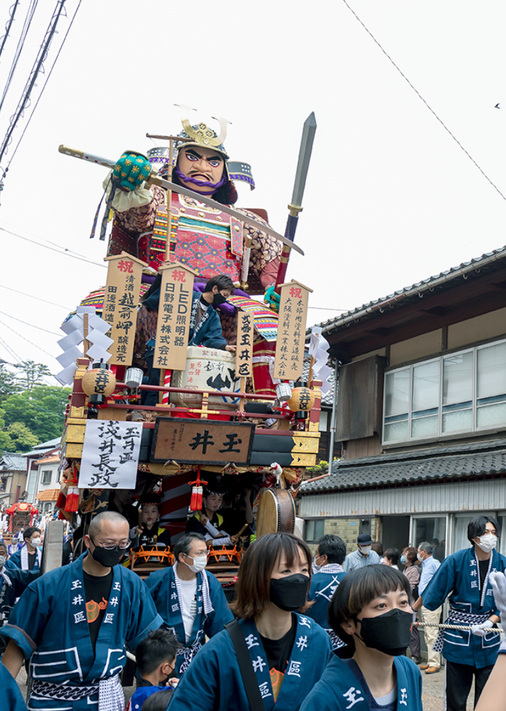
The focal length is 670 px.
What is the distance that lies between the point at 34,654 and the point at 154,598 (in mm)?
1478

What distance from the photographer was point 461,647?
5137 millimetres

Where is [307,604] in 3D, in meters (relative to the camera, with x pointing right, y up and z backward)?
(0.22, -0.98, -2.64)

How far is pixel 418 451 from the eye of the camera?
11.9 meters

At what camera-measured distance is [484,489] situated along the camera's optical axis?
31.6 ft

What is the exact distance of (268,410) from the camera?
8.00 meters

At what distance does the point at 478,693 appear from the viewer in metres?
5.45

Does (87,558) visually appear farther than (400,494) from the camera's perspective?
No

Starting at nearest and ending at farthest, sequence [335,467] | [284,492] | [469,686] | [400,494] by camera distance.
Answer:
[469,686], [284,492], [400,494], [335,467]

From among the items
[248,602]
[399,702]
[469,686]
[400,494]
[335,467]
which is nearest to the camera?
[399,702]

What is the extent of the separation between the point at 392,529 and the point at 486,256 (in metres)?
5.01

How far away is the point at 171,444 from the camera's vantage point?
6.89 meters

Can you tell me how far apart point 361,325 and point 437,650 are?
27.4 feet

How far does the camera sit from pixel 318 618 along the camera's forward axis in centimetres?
477

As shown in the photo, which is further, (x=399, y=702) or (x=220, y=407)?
(x=220, y=407)

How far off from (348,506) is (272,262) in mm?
5290

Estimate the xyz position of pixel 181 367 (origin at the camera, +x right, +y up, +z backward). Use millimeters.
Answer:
(-763, -127, -7164)

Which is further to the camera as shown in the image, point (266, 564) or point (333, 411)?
point (333, 411)

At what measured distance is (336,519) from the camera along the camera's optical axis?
1327 cm

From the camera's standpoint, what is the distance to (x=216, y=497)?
7.80 metres

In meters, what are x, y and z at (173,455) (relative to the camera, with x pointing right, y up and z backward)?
(-0.82, -1.03, -6.89)

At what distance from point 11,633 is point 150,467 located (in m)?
3.73

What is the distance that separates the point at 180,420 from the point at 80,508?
145 centimetres
